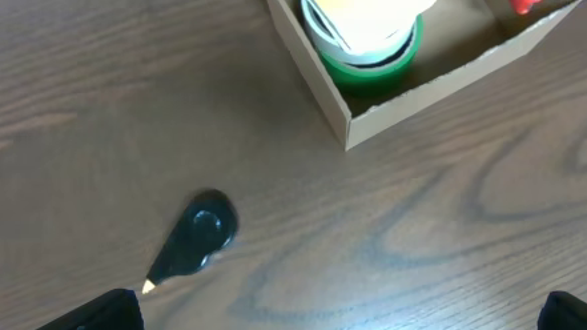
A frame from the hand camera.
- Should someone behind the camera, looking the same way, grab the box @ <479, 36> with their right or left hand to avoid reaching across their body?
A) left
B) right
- B
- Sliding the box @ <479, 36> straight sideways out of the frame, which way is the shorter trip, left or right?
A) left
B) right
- B
